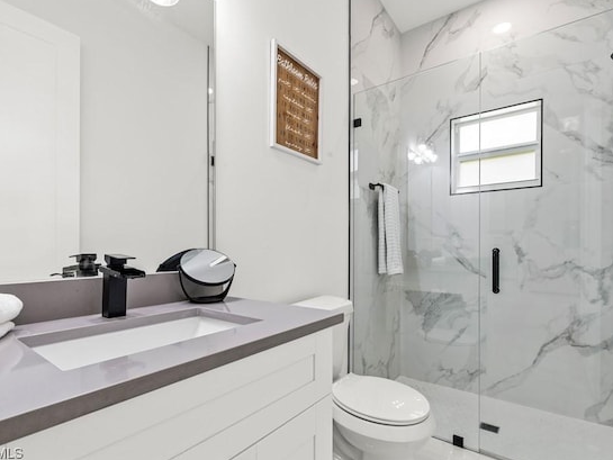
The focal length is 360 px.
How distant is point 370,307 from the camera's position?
2.32m

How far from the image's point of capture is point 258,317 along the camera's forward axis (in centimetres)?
90

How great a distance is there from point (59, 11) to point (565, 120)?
2.28m

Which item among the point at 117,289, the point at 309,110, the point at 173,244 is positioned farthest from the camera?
the point at 309,110

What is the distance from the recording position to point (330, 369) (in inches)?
36.7

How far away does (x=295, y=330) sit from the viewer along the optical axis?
2.62ft

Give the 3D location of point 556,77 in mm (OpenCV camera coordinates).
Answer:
(1364, -837, 1974)

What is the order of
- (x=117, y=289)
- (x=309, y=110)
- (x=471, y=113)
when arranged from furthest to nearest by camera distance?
(x=471, y=113)
(x=309, y=110)
(x=117, y=289)

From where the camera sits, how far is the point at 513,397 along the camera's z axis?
2.06 metres

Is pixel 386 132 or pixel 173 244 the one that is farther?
pixel 386 132

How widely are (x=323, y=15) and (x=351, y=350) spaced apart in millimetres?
1938

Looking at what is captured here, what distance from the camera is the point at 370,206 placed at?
7.59 ft

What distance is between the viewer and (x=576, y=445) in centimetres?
180

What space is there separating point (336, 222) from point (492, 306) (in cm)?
103

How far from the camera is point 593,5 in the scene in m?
2.16

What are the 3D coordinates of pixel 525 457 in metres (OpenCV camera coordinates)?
(1.06, 1.10, 1.76)

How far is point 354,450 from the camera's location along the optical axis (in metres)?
1.51

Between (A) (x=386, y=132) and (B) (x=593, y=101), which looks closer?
(B) (x=593, y=101)

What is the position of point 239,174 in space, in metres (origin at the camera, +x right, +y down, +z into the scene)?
(-0.26, -0.21, 1.36)

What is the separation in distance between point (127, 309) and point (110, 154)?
1.37ft

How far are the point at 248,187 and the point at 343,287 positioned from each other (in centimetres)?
102

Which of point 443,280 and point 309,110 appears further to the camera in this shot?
point 443,280

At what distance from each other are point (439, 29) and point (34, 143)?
9.21 ft
